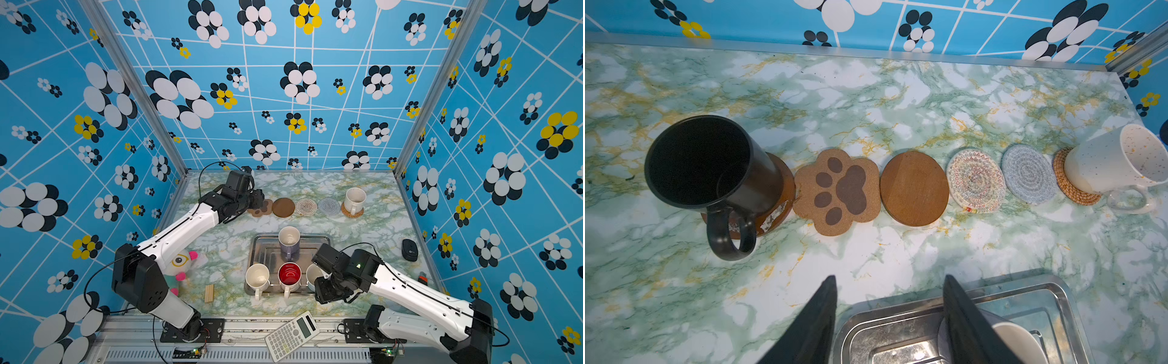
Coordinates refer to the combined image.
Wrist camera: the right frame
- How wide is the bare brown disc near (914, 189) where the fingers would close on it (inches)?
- around 4 inches
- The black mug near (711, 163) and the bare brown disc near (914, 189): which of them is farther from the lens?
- the bare brown disc
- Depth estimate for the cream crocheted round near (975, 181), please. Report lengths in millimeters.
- around 341 millimeters
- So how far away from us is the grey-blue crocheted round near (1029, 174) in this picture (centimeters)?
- around 36 centimeters
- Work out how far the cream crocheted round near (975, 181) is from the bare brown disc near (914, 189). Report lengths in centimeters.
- around 11 centimeters
